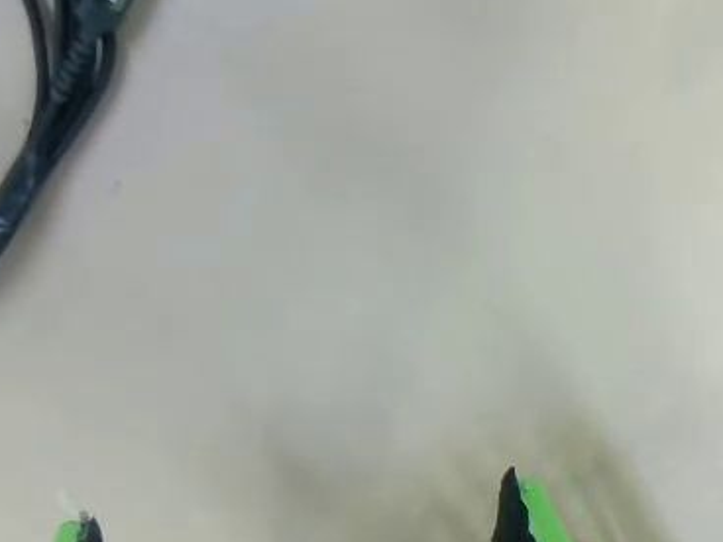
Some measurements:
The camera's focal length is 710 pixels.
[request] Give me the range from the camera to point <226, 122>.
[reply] 21.3 cm
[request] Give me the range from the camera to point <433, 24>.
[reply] 20.7 cm
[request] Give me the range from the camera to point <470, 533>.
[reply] 26.6 cm
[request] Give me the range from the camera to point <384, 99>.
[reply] 21.4 cm
